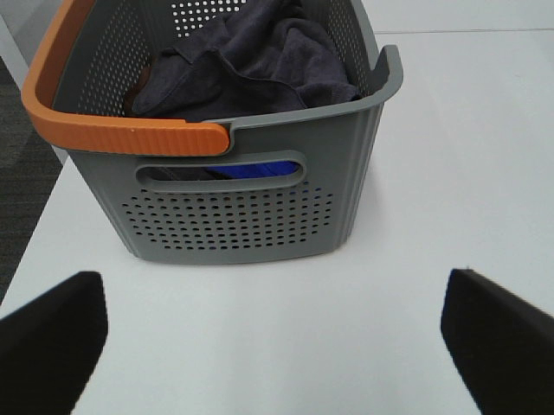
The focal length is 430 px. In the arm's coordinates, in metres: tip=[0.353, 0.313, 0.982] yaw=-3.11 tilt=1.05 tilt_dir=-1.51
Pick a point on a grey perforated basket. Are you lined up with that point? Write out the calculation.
Grey perforated basket: at (252, 217)
Spot straight below the gripper: below the picture
Gap right in the picture ≈ -0.023 m
Gap up in the picture ≈ 0.153 m
Picture right, in the arm's axes = (cos(yaw), sin(yaw)) = (cos(-3.11), sin(-3.11)) = (-1.000, -0.032)
Picture up, in the arm's axes = (-sin(yaw), cos(yaw)) = (0.032, -1.000)
Move = gap right × picture right + gap up × picture up = -0.023 × (-1.000, -0.032) + 0.153 × (0.032, -1.000) = (0.028, -0.152) m
Goal = tip + move = (0.353, 0.313) + (0.028, -0.152) = (0.381, 0.161) m
Length of the move = √(0.028² + (-0.152)²) = 0.155 m
Lined up (within 0.02 m)? 0.155 ≥ 0.02, so no
